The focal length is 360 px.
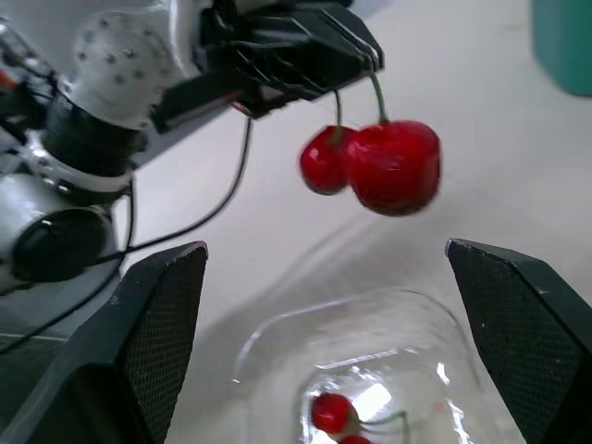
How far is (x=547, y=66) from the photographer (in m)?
0.415

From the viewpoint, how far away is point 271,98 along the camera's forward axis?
0.163 m

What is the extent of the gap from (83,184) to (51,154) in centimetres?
2.6

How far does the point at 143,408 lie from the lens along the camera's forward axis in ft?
0.197

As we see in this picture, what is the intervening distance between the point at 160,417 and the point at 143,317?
0.067 ft

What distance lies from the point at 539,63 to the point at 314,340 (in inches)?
16.77

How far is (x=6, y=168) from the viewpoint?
241mm

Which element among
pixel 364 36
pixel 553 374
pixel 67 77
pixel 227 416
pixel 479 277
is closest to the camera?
pixel 553 374

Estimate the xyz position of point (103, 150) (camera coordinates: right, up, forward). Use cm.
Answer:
(-13.0, 4.8, 23.9)

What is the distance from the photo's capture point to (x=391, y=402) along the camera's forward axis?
251mm

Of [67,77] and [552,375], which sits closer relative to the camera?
[552,375]

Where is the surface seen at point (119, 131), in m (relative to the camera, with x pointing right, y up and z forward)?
(-0.117, 0.060, 0.236)

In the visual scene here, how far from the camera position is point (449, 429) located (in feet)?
0.743

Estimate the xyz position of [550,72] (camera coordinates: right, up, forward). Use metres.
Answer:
(0.294, 0.173, 0.410)

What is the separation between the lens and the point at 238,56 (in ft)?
0.461

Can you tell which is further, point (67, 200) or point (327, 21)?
point (67, 200)

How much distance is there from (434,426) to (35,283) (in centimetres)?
29.3

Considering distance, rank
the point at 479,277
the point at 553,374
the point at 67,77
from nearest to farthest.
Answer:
1. the point at 553,374
2. the point at 479,277
3. the point at 67,77

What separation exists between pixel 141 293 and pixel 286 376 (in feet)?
0.835

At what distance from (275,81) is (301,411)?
238 millimetres

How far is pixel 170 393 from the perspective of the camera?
7.1cm

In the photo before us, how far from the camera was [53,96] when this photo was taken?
0.215 m

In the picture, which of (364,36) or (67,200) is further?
(67,200)
